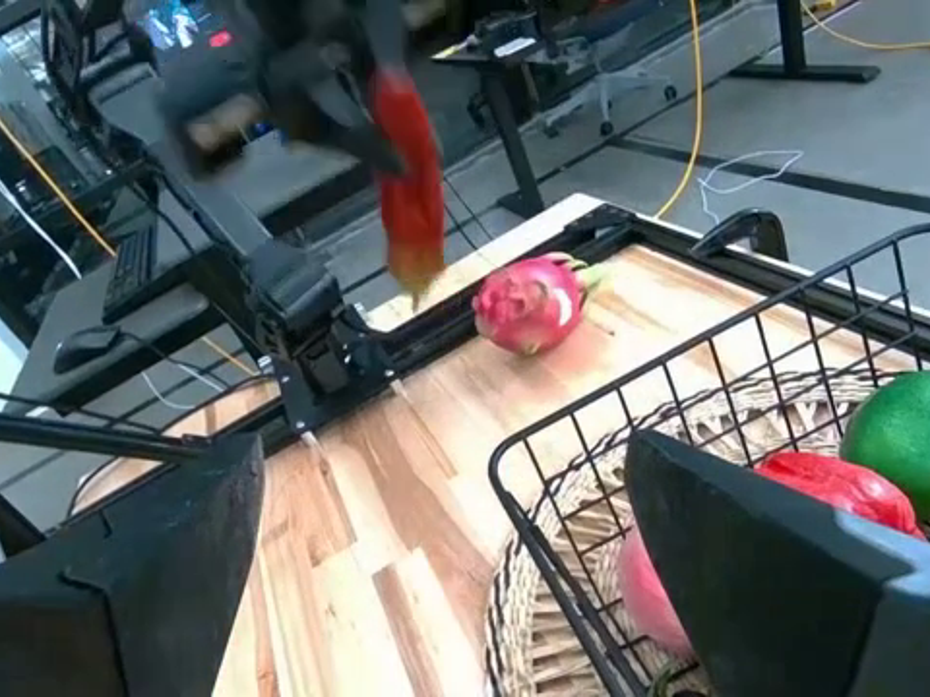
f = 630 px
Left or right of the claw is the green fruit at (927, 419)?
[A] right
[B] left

[A] right

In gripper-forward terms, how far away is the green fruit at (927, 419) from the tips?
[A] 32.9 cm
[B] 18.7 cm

[B] 18.7 cm

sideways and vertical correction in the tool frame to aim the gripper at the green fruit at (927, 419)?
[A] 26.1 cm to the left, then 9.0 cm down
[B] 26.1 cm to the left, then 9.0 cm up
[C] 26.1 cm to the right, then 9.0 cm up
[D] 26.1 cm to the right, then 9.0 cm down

[D] 26.1 cm to the right, then 9.0 cm down

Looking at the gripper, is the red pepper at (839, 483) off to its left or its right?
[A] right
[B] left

[A] right

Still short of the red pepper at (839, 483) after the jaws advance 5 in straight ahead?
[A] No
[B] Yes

[B] Yes

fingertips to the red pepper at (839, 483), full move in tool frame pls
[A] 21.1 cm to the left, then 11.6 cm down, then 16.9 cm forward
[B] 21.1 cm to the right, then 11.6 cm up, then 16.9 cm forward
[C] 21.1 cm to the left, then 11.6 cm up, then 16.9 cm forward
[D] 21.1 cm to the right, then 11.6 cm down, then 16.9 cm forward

[D] 21.1 cm to the right, then 11.6 cm down, then 16.9 cm forward

